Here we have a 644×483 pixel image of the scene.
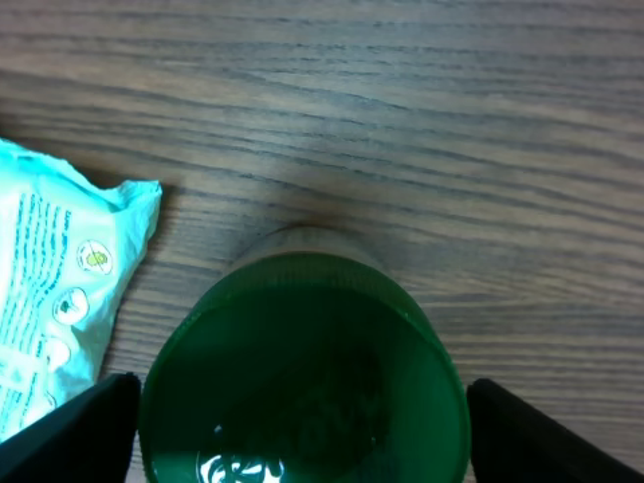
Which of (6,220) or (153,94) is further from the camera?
(153,94)

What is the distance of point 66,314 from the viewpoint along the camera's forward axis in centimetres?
13.8

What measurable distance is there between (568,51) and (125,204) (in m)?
0.161

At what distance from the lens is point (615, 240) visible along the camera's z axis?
6.49 inches

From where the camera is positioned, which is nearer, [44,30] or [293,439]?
[293,439]

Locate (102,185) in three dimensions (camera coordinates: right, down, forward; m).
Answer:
(-0.082, -0.021, 0.159)

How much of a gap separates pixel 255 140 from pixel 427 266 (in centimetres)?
7.9

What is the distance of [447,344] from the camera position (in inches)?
6.65

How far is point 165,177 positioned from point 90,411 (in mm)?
102

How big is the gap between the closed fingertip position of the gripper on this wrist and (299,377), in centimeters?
2.0

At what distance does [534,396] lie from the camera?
0.566ft

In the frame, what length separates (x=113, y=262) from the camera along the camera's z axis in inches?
5.39

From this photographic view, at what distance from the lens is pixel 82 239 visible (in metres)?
0.135

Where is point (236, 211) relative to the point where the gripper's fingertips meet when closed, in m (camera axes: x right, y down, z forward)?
(-0.028, -0.046, 0.066)

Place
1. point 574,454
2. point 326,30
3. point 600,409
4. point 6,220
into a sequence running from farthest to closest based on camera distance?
point 600,409
point 326,30
point 6,220
point 574,454

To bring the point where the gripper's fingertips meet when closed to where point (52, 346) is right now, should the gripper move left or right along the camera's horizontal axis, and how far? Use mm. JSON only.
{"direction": "left", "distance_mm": 84}

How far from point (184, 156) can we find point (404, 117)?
8.1 cm

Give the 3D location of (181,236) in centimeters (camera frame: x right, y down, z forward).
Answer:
(-5.3, -0.2, 16.2)

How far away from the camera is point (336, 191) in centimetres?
16.1

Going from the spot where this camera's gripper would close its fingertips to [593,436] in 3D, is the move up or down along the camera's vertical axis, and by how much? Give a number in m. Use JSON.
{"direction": "down", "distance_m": 0.043}

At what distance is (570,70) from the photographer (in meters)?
0.156

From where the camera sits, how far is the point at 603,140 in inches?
6.29

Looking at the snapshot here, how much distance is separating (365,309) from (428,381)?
0.018 meters

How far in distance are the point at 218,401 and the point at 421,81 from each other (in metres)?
0.129

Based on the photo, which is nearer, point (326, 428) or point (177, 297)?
point (326, 428)

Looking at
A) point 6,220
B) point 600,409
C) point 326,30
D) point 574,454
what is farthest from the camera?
point 600,409

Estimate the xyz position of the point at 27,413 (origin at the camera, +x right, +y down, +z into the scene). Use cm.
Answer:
(-10.6, 6.2, 15.1)
